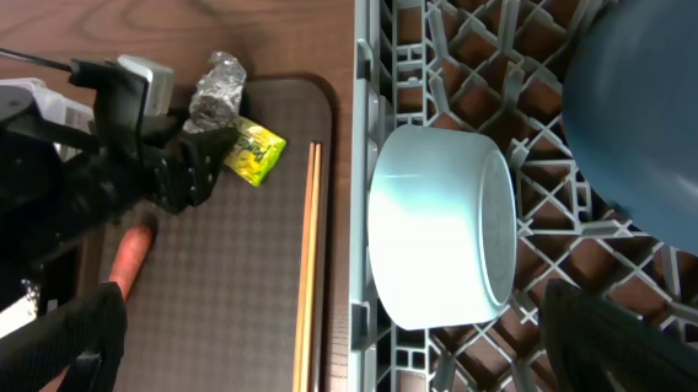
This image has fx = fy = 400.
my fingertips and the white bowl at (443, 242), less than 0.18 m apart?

yes

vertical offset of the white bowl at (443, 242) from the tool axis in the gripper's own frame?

down: 0.035 m

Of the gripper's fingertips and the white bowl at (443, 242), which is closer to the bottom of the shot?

the gripper's fingertips

